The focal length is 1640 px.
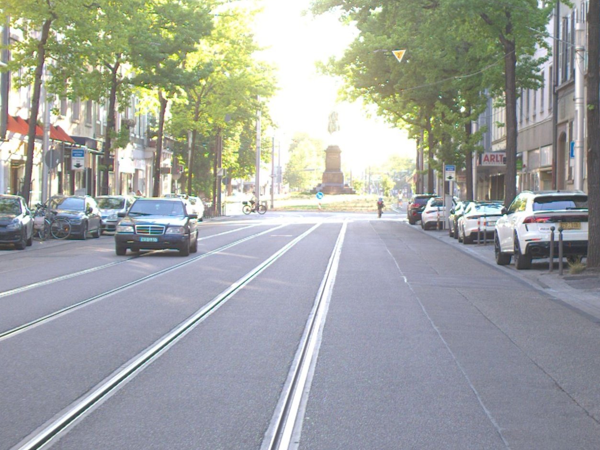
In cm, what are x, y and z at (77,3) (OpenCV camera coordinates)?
(-673, -665, 4977)

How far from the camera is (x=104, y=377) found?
13.1m

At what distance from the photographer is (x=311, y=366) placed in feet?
47.0

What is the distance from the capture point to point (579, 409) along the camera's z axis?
1178 centimetres

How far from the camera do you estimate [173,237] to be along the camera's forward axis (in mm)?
38876

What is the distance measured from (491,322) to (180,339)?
15.4 ft

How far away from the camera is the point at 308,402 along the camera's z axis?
39.8 feet

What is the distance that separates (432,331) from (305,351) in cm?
279

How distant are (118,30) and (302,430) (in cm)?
4570

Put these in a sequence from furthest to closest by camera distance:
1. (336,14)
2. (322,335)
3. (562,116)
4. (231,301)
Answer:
(562,116), (336,14), (231,301), (322,335)

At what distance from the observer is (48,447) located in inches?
380

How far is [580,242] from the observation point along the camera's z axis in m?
34.2

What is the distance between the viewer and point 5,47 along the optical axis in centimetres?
6331

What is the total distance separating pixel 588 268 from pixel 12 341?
59.9 ft

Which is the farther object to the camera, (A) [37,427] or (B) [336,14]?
(B) [336,14]

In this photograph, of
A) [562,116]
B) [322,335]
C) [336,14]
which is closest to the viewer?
[322,335]

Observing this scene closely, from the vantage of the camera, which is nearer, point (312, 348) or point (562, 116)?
point (312, 348)

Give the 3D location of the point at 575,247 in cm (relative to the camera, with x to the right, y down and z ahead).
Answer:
(532, 44, 3153)

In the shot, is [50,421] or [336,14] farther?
[336,14]

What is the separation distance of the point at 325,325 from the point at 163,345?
10.7 feet

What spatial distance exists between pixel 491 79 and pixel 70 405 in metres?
56.5

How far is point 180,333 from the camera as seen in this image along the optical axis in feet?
56.6

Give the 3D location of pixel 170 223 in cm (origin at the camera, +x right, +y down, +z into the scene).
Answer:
(-307, -3, 3913)
